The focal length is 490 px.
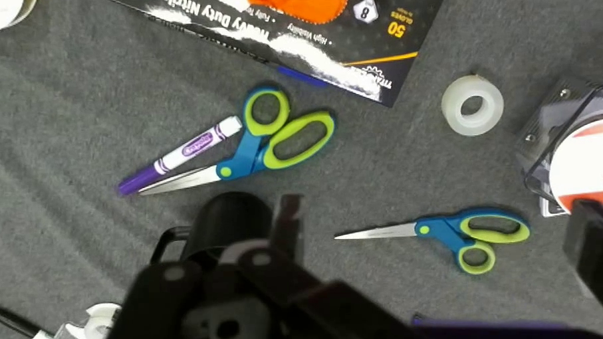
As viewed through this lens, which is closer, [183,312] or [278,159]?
[183,312]

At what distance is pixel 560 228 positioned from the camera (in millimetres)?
526

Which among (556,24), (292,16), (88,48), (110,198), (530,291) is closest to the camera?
(292,16)

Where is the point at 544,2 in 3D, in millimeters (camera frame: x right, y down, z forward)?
(219, -151, 417)

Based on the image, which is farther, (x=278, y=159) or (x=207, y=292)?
(x=278, y=159)

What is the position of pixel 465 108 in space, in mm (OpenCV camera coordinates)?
(159, -60, 461)

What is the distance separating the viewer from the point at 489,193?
509 millimetres

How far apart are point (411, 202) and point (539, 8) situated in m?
0.227

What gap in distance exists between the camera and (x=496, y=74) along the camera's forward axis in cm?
44.9

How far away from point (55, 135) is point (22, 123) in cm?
3.0

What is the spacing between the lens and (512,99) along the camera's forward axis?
460mm

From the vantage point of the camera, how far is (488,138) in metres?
0.480

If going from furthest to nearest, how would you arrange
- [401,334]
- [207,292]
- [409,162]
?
[409,162], [207,292], [401,334]

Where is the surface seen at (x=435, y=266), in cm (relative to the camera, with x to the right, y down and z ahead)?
(15.6, 11.3, 55.6)

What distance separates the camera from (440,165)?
0.496 m

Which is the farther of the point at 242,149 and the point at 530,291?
the point at 530,291

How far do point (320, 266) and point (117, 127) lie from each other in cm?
26.0

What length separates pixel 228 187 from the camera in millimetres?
514

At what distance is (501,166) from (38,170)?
1.543 feet

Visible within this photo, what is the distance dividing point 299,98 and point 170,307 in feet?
1.253

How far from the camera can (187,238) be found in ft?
1.581

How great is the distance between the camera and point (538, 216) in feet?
1.706
